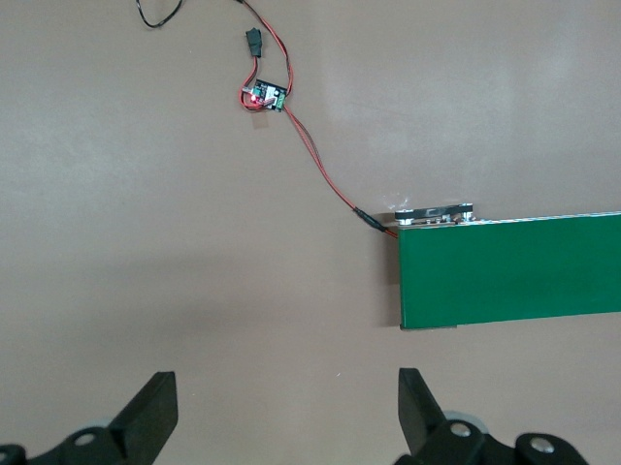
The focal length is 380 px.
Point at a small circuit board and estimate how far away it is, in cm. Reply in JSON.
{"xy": [268, 94], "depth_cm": 56.2}
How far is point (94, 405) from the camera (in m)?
0.641
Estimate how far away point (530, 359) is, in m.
0.638
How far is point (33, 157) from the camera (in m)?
0.579
